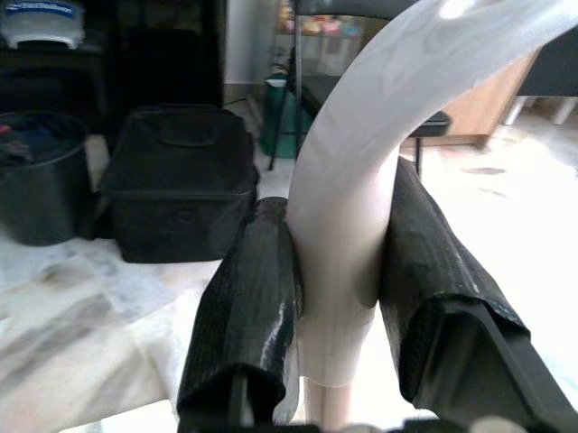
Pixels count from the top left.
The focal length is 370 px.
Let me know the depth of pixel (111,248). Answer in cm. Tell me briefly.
Maybe 98.5 cm.

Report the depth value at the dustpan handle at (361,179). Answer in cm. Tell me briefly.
Its depth is about 6.2 cm.

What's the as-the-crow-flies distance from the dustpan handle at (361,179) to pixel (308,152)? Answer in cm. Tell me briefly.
Around 1.1 cm, point to point.

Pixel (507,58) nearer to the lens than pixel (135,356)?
Yep.

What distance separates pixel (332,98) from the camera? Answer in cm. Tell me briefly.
Approximately 6.5 cm.

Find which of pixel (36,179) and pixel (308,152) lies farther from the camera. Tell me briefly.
Looks like pixel (36,179).

